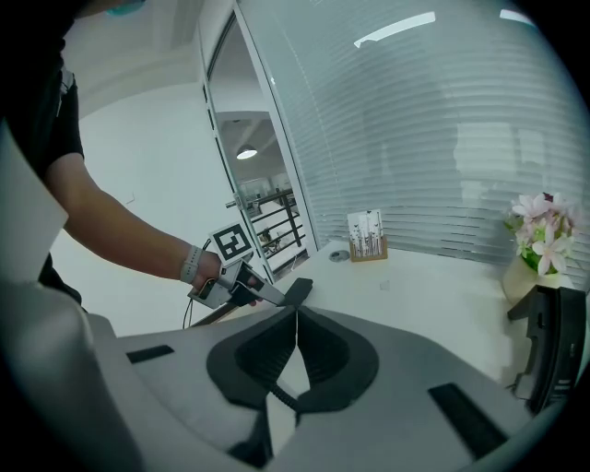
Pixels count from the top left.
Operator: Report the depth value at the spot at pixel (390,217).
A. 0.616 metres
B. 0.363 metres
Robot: B.
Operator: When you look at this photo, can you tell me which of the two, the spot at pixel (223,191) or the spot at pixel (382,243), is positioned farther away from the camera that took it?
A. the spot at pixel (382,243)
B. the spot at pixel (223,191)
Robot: B.
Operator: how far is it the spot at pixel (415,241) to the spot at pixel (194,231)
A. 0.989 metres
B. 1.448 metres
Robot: B.
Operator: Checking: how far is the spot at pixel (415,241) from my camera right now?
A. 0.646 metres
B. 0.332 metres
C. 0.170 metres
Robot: B.
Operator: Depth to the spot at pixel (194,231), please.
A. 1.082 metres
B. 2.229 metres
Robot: A.
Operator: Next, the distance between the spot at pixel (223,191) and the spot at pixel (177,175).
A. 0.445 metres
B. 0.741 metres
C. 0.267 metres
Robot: A.
